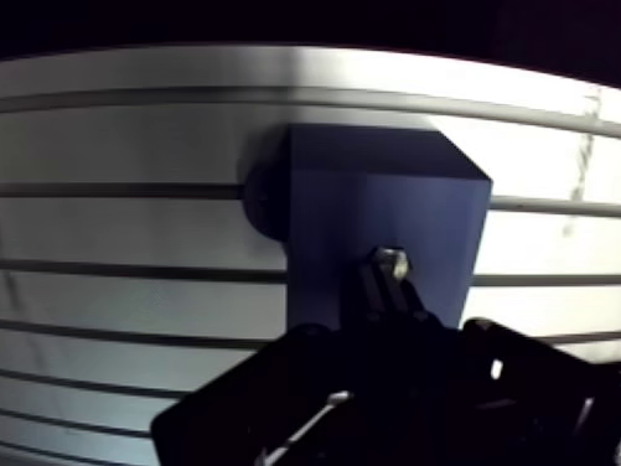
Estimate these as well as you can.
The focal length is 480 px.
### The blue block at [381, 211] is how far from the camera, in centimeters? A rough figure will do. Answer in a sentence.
It's 17 cm away.

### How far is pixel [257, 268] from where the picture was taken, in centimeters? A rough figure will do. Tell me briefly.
26 cm, roughly.

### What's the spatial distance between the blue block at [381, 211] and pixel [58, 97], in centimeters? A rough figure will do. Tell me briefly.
Best guess: 17 cm.

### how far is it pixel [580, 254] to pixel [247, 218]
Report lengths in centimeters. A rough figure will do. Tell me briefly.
Somewhere around 20 cm.

